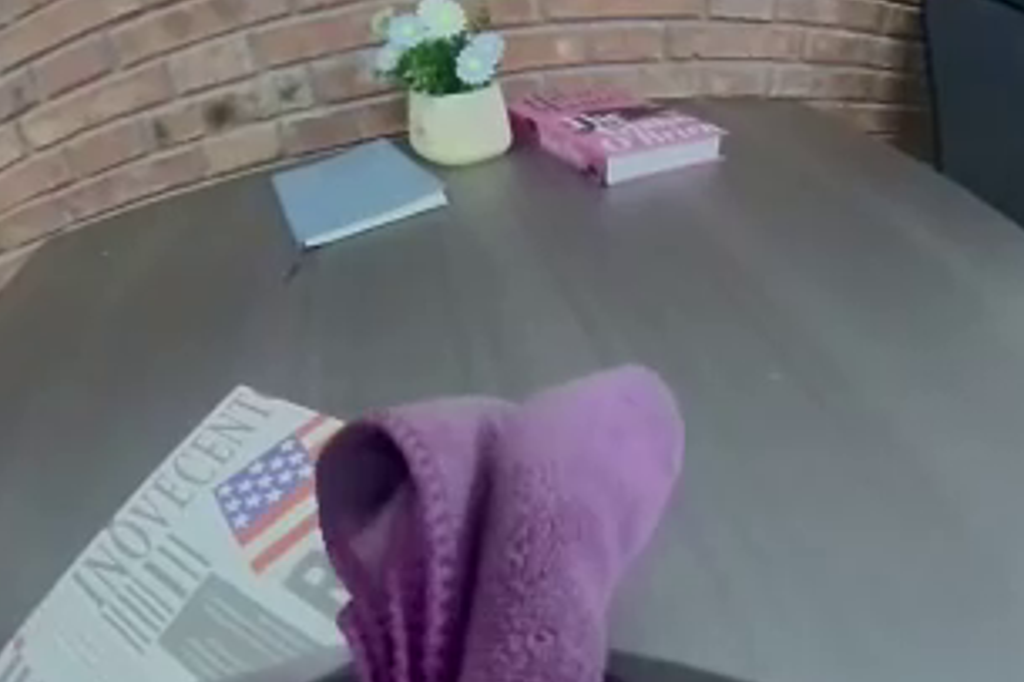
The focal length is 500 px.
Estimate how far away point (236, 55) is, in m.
0.534
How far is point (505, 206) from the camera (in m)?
0.453
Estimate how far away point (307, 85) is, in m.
0.577
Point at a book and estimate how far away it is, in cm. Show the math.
Pixel: (347, 193)
Endpoints: (282, 214), (423, 169)
Size in pixels = sqrt((423 - 282)**2 + (214 - 169)**2) = 148 px
Actual size ~ 15.4 cm
Distance from the camera = focal length * actual size / size in pixels = 500 * 15.4 / 148 = 52.0 cm
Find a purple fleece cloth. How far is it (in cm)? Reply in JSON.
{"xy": [481, 529], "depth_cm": 8.7}
